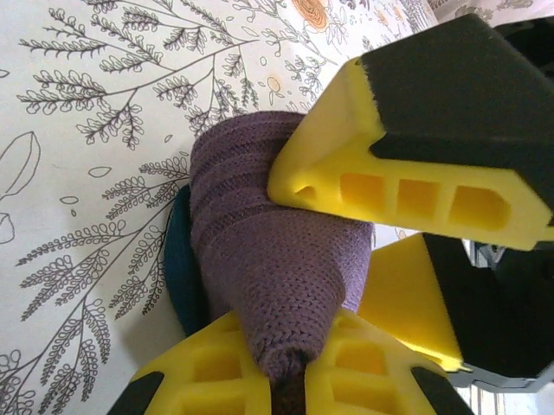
Which lies at the greater depth: the spot at [124, 260] or the rolled purple sock at [260, 251]?
Answer: spot at [124, 260]
Quick one: depth of the spot at [266, 401] (centimeters)? No need to be exact. Number only.
Answer: 6
Which is farther away in this picture, the spot at [163, 277] or the spot at [84, 398]?
Answer: spot at [163, 277]
Would you say the spot at [207, 233] lies more than 4 centimeters from where the camera is? (yes/no)
Answer: Yes.
what depth is the spot at [336, 278] at
Answer in centimeters. No need to be exact. Number only.
Answer: 8
Range to the spot at [273, 181] (centimeters)? No need to be exact. Number only.
Answer: 9
Measure the straight-line distance from the spot at [336, 278] to the rolled purple sock at [260, 251]. Answer in centimeters. No need to be exact. Number only.
Answer: 2
how far is it the spot at [163, 277] to the spot at [207, 233]
Answer in centimeters. No need to be exact. Number only.
Answer: 3
